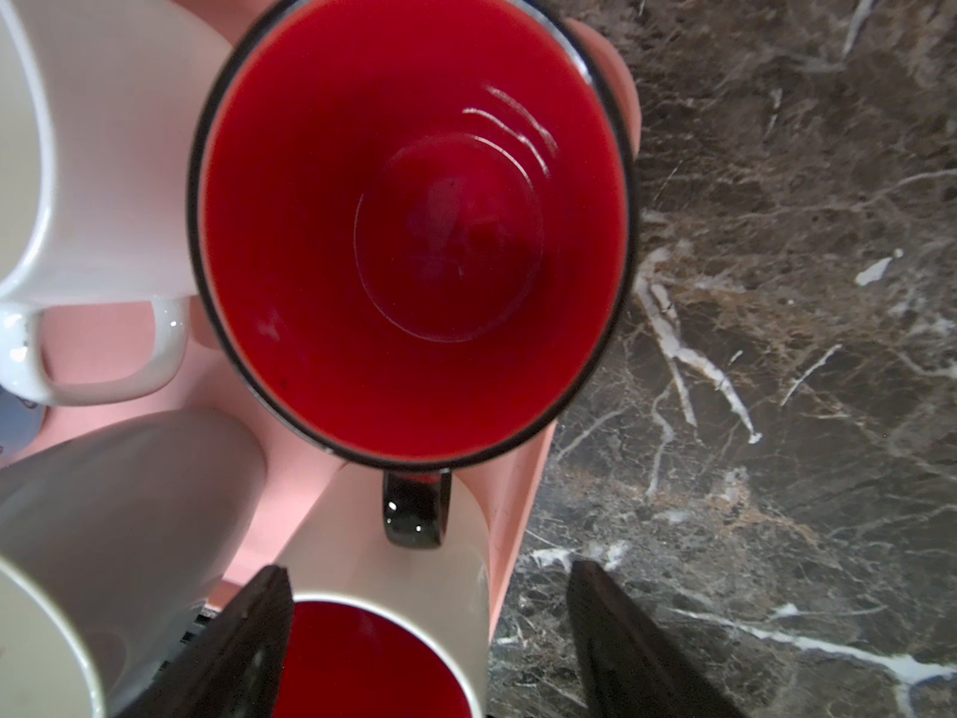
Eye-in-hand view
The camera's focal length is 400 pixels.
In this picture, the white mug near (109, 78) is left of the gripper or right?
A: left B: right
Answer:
A
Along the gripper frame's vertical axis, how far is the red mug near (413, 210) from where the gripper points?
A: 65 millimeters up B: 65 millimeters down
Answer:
A
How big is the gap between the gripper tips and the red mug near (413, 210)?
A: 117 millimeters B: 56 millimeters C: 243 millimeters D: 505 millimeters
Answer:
A
